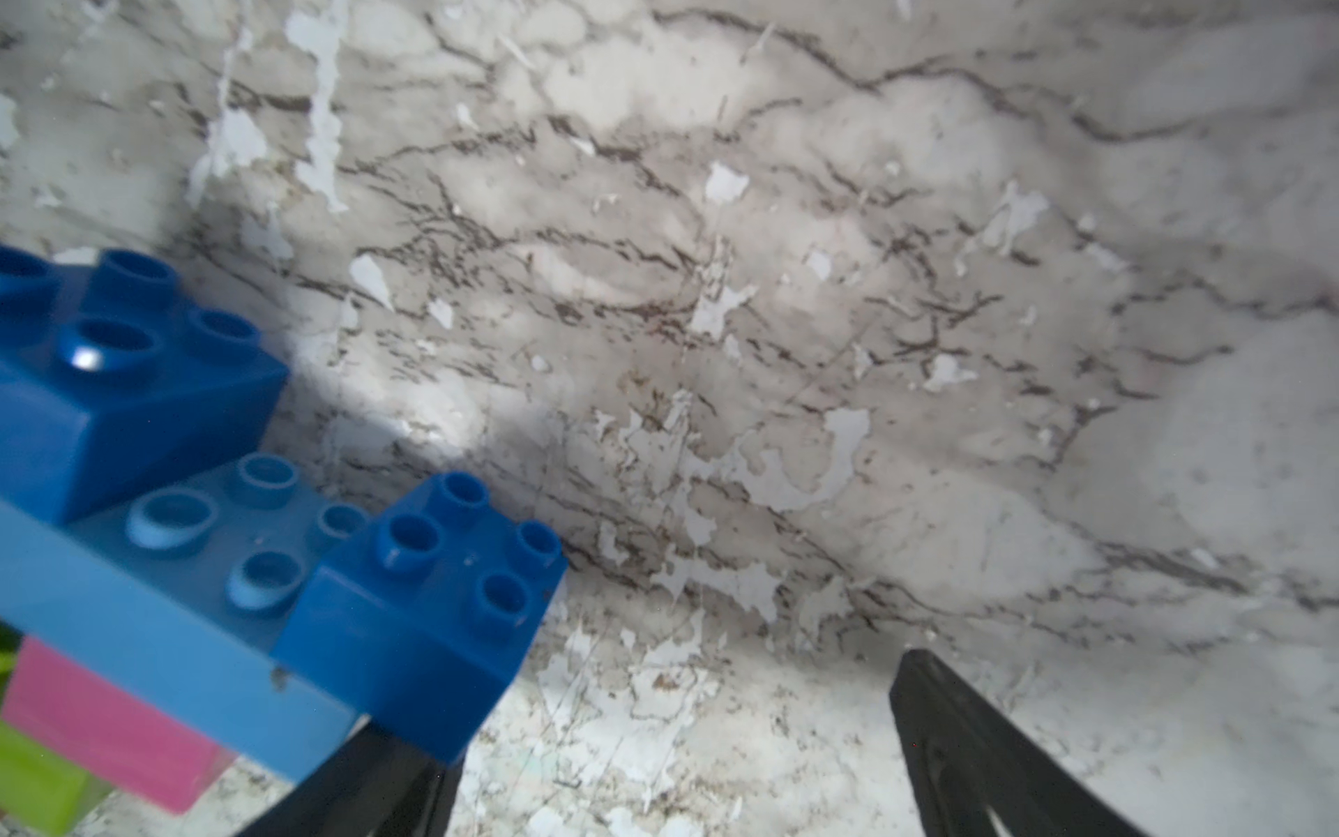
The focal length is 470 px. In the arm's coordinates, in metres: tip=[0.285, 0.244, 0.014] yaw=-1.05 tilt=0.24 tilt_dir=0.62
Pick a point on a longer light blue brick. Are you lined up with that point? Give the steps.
Longer light blue brick: pixel (155, 588)
Going straight down, the gripper lands at: (676, 657)
Gap right in the picture ~ -0.068 m
Gap up in the picture ~ 0.036 m
Picture right, in the arm's axes = (cos(yaw), sin(yaw)) = (cos(-1.05), sin(-1.05)) = (0.498, -0.867)
Picture up, in the arm's axes = (-sin(yaw), cos(yaw)) = (0.867, 0.498)
Move = gap right * picture right + gap up * picture up = -0.068 * (0.498, -0.867) + 0.036 * (0.867, 0.498) = (-0.003, 0.077) m
Goal = tip + move = (0.285, 0.244) + (-0.003, 0.077) = (0.282, 0.321) m
Distance to move = sqrt((-0.003)**2 + 0.077**2) = 0.077 m
Lined up (within 0.02 m)? 0.077 >= 0.02, so no
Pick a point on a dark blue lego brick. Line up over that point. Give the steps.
Dark blue lego brick: pixel (141, 385)
Going straight down, the gripper lands at: (676, 657)
Gap right in the picture ~ -0.078 m
Gap up in the picture ~ 0.059 m
Picture right, in the arm's axes = (cos(yaw), sin(yaw)) = (cos(-1.05), sin(-1.05)) = (0.498, -0.867)
Picture up, in the arm's axes = (-sin(yaw), cos(yaw)) = (0.867, 0.498)
Move = gap right * picture right + gap up * picture up = -0.078 * (0.498, -0.867) + 0.059 * (0.867, 0.498) = (0.012, 0.097) m
Goal = tip + move = (0.285, 0.244) + (0.012, 0.097) = (0.297, 0.341) m
Distance to move = sqrt(0.012**2 + 0.097**2) = 0.098 m
Lined up before moving (within 0.02 m)? 0.098 >= 0.02, so no
